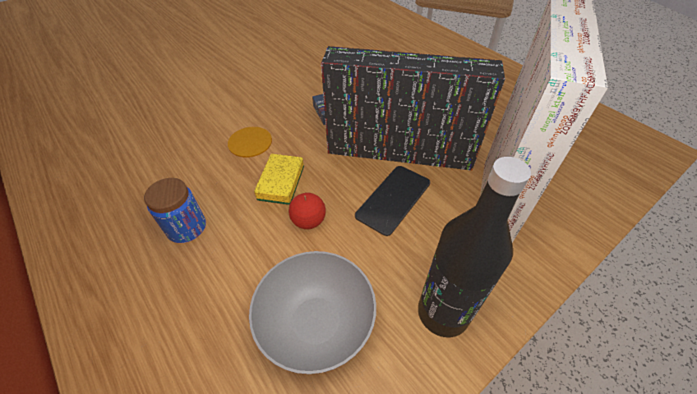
- farther-by the sponge near 279,179 vs the bottle near 473,253: 31.0 centimeters.
- farther-by the phone near 392,200 vs the spot at 485,196: 33.3 centimeters.
- depth of the box near 408,105: 63.0 centimeters.
- distance camera to the spot at 375,213: 64.7 centimeters.
- depth at the spot at 320,128: 80.5 centimeters.
- depth of the spot at 337,231: 63.3 centimeters.
